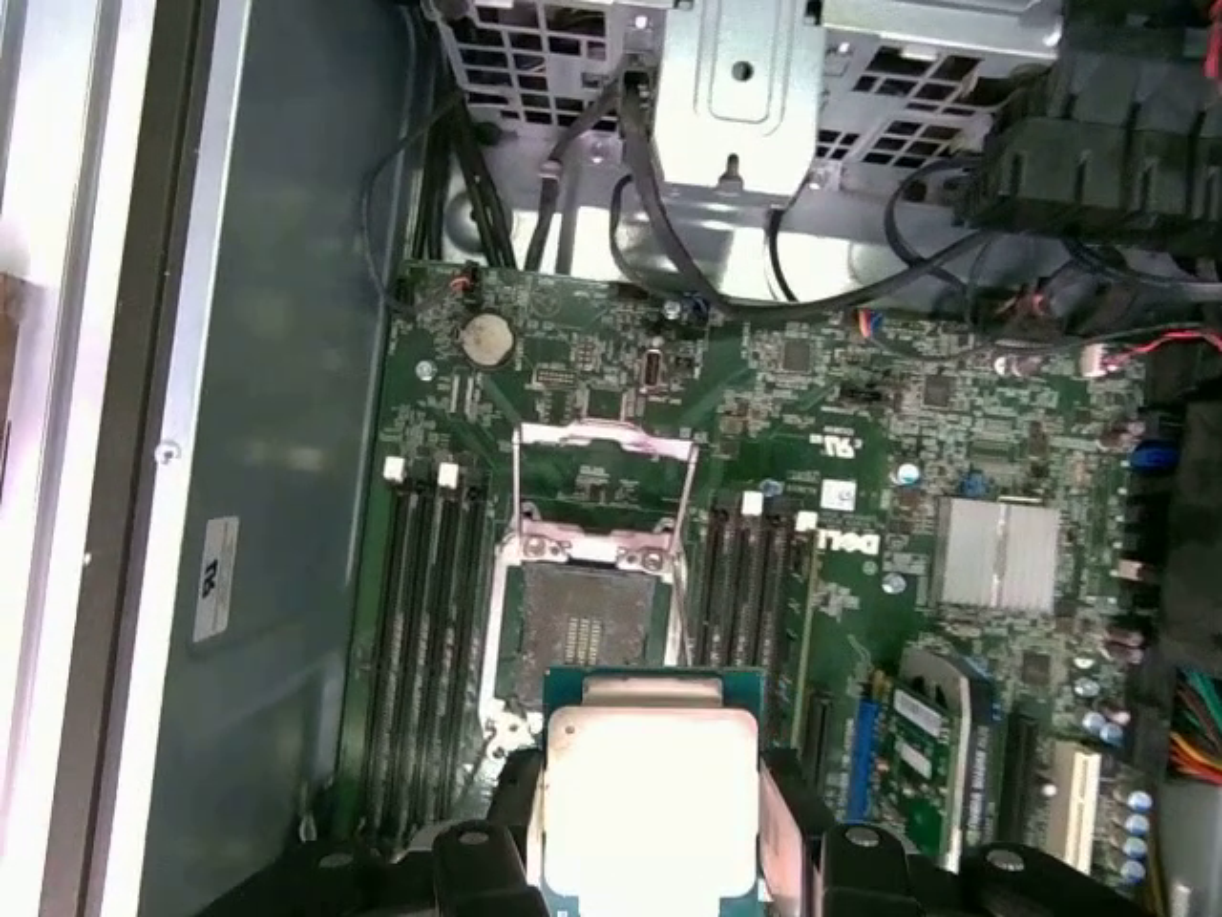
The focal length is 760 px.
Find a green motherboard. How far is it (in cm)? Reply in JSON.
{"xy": [825, 507], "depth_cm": 30.3}
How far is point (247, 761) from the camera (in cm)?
22.0
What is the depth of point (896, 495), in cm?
30.3
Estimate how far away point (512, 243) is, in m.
0.319
